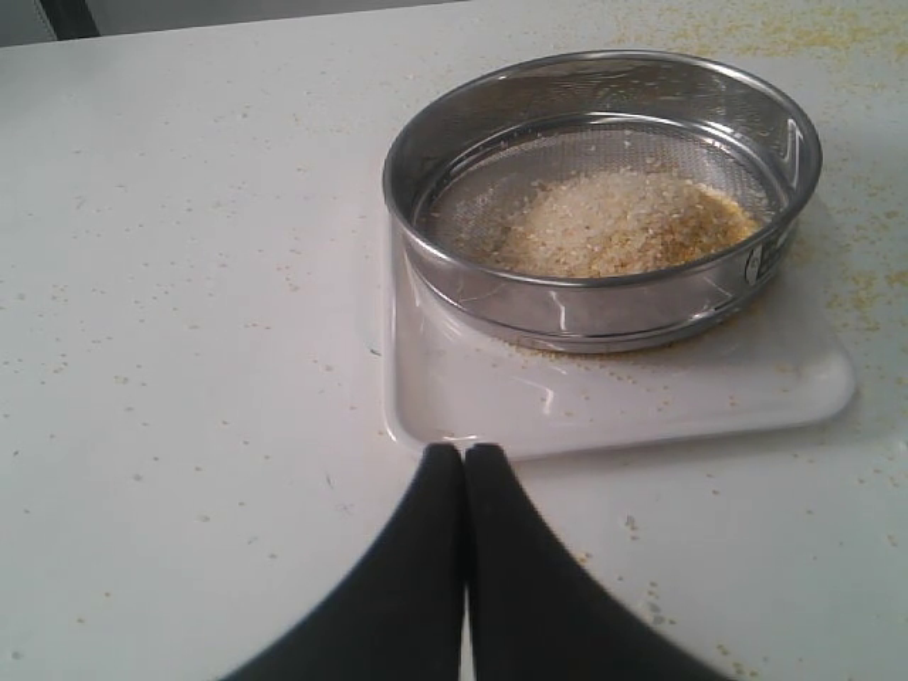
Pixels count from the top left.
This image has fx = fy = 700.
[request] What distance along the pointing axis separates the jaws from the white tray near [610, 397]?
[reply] 16.6 centimetres
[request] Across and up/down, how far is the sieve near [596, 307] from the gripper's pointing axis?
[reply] 5.7 centimetres to the right / 2.6 centimetres down
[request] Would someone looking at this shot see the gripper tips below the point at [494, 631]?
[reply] no
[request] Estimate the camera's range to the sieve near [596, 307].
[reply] 28.1 centimetres
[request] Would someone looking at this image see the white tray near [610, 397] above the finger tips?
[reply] yes
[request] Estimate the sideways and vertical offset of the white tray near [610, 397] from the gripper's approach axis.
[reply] 6.6 centimetres to the right / 6.9 centimetres down
